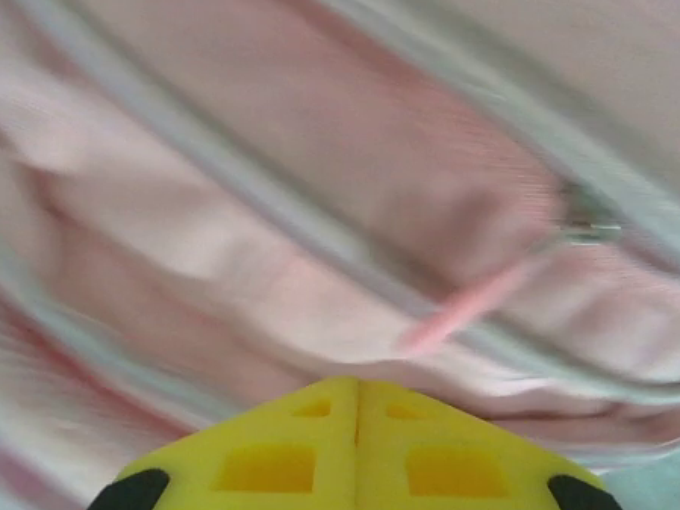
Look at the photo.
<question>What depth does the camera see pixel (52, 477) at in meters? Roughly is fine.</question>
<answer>0.19</answer>
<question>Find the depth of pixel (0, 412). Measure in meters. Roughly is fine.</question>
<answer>0.19</answer>
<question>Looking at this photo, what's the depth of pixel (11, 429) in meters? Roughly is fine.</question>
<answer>0.19</answer>
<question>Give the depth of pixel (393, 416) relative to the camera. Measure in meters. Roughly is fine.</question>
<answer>0.08</answer>
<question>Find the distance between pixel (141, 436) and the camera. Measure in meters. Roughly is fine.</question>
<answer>0.19</answer>
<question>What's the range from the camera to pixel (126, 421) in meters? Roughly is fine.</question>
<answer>0.19</answer>
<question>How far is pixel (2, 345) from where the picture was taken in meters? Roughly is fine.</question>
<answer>0.19</answer>
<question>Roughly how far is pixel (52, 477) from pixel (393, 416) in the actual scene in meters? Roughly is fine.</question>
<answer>0.16</answer>
